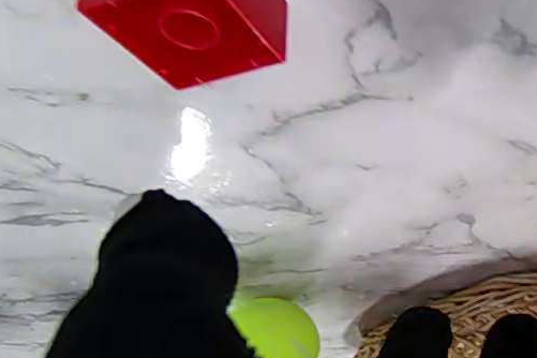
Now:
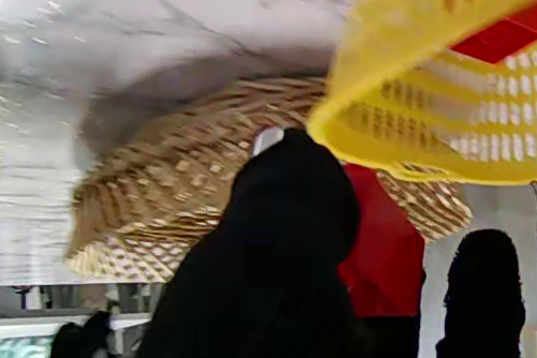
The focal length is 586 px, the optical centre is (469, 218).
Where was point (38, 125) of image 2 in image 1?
[337, 313]
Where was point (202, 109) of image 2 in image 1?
[467, 299]
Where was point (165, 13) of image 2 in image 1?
[468, 241]
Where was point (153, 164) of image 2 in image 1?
hidden
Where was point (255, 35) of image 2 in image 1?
[524, 248]
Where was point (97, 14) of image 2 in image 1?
[421, 246]
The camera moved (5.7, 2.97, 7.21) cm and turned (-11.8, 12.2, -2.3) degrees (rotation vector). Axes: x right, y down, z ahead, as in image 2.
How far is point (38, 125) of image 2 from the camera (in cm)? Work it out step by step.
Same point in image 1: (337, 313)
Lens distortion: small
Corrected for the turn = (337, 313) rotated by (11.8, -12.2, 2.3) degrees = (198, 185)
Parallax in x = 198 - 38 = 160 px
Pixels from centre = 198 - 469 = -271 px
Depth = (focal length * move right - pixels from centre * move ahead) / parallax = (586 * 5.7 - (-271) * 7.21) / 160 = (3340.2 - (-1953.91)) / 160 = 5294.11 / 160 = 33.1 cm
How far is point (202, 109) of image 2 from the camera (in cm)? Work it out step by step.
Same point in image 1: (467, 299)
Lens distortion: small
Corrected for the turn = (467, 299) rotated by (11.8, -12.2, 2.3) degrees = (339, 175)
Parallax in x = 339 - 202 = 137 px
Pixels from centre = 339 - 469 = -130 px
Depth = (focal length * move right - pixels from centre * move ahead) / parallax = (586 * 5.7 - (-130) * 7.21) / 137 = (3340.2 - (-937.3)) / 137 = 4277.5 / 137 = 31.2 cm
